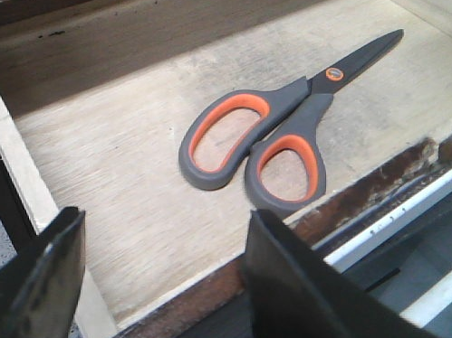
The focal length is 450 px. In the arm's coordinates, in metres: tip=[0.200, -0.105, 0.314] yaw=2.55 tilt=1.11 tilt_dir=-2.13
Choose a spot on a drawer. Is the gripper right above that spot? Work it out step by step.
Drawer: pixel (149, 185)
Spot straight below the gripper: (167, 280)
Error right in the image ≈ -0.012 m
Error up in the image ≈ 0.080 m
Image right, in the arm's axes = (cos(yaw), sin(yaw)) = (cos(2.55), sin(2.55)) = (-0.830, 0.558)
Image up, in the arm's axes = (-sin(yaw), cos(yaw)) = (-0.558, -0.830)
Move = error right × image right + error up × image up = -0.012 × (-0.830, 0.558) + 0.080 × (-0.558, -0.830) = (-0.035, -0.073) m
Goal = tip + move = (0.200, -0.105) + (-0.035, -0.073) = (0.165, -0.178) m
Length of the move = √((-0.035)² + (-0.073)²) = 0.081 m
Lined up (within 0.02 m)? 0.081 ≥ 0.02, so no
